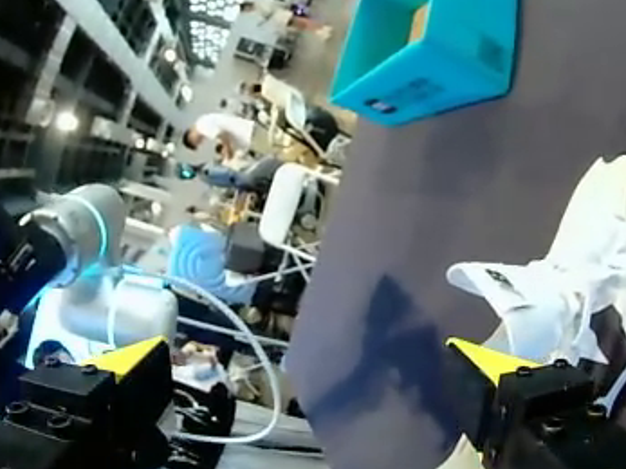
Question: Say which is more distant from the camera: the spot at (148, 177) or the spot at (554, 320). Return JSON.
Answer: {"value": "spot at (148, 177)"}

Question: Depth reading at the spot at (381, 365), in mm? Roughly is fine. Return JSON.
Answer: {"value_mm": 557}

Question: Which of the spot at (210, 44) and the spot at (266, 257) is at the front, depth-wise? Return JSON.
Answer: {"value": "spot at (266, 257)"}

